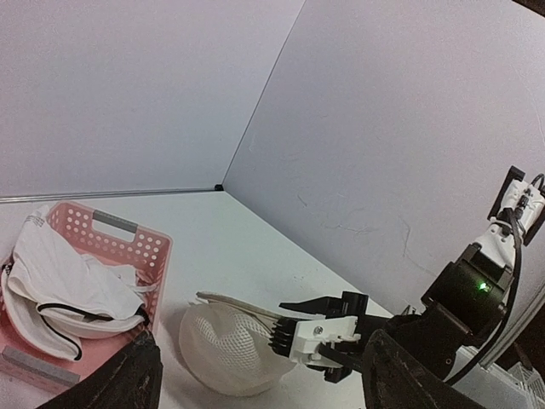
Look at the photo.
What's the distance to the surface at (83, 33) from the camera position?
A) 202mm B) 427mm
B) 427mm
Looking at this photo, what's the depth of the surface at (94, 118)?
A) 551mm B) 294mm C) 157mm
A) 551mm
For this image, determine the depth of the surface at (190, 303).
A) 969mm B) 457mm
B) 457mm
Quick check: how far is the surface at (83, 33) from the surface at (362, 211)?
A) 528mm B) 803mm C) 347mm
B) 803mm
Please tell me the depth of the surface at (209, 217) as seen from the camera.
A) 427mm B) 237mm C) 766mm
C) 766mm
